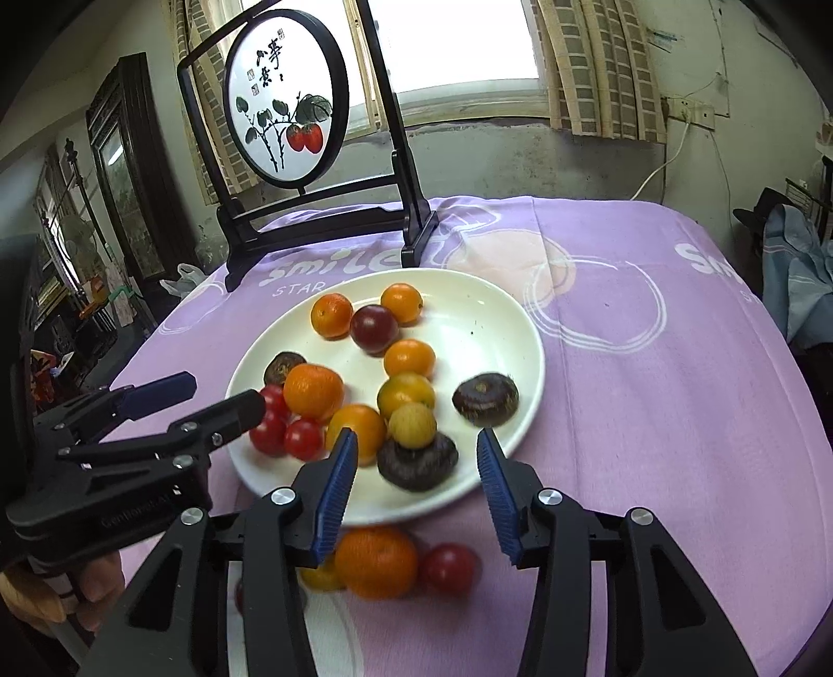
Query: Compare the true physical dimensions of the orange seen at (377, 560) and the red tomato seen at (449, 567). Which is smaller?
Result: the red tomato
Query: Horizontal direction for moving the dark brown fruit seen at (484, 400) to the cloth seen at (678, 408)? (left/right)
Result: right
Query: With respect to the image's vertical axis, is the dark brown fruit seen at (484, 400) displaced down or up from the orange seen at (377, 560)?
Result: up
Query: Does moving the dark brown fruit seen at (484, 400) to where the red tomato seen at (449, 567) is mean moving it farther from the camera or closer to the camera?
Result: closer
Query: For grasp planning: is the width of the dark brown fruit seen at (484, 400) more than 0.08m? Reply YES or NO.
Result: NO
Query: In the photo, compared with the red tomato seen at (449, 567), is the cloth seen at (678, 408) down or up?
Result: up
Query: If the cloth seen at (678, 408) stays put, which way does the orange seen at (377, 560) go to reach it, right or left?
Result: right
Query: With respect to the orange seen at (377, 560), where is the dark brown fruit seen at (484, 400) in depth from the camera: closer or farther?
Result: farther
